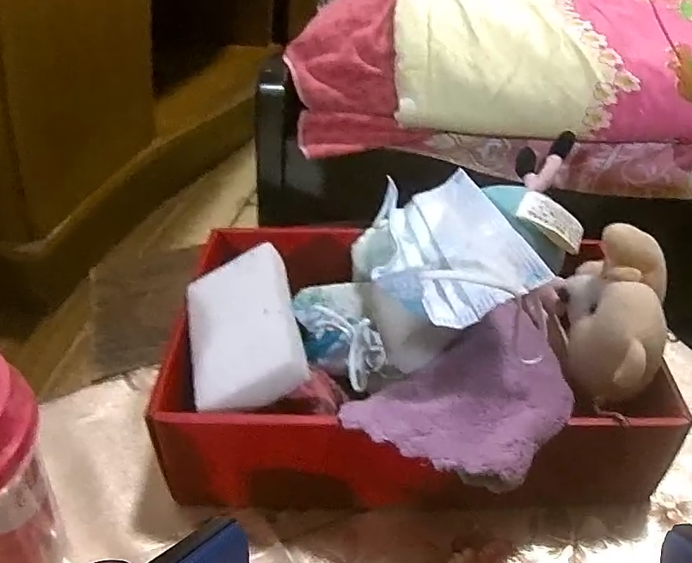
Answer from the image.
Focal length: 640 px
Question: Which object, the red box at [426, 460] or the wooden cabinet at [57, 34], has more distance to the camera?
Answer: It's the wooden cabinet.

Question: From where this photo was taken, how far away is the surface at [638, 211]?
Answer: The camera is 22.6 in from the surface at [638, 211].

Question: What's the z-distance of the white sponge at [243, 326] from the camera?
Answer: It's 13.3 in away.

Question: From where this photo was taken, how far away is the pink quilt at [676, 51]?
Answer: That's 20.1 in.

Question: what depth is the purple towel at [461, 408] at
Answer: I'd estimate 11.6 in.

